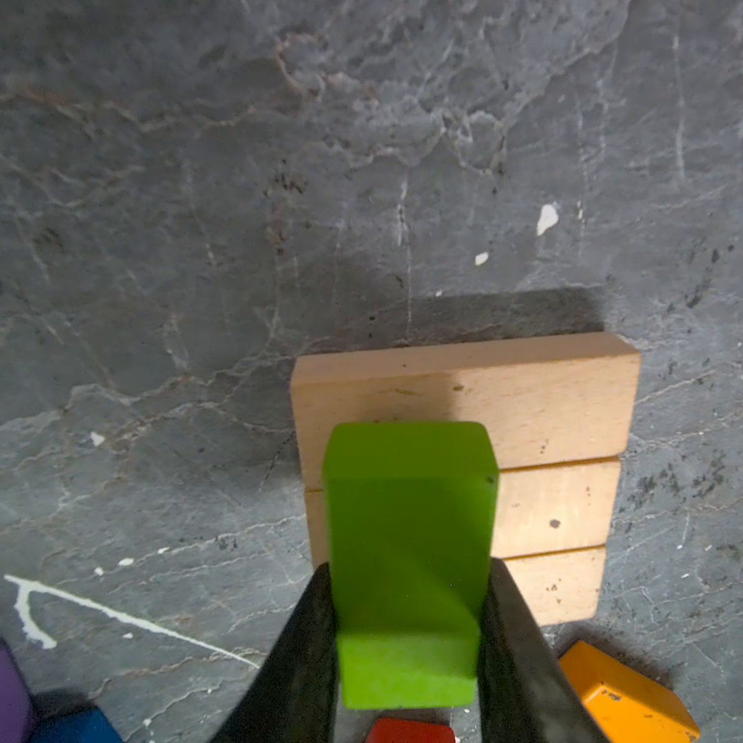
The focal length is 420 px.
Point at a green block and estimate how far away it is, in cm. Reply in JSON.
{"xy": [410, 475], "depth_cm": 7.0}
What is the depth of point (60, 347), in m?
0.088
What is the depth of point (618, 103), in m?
0.086
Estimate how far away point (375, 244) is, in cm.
8.9
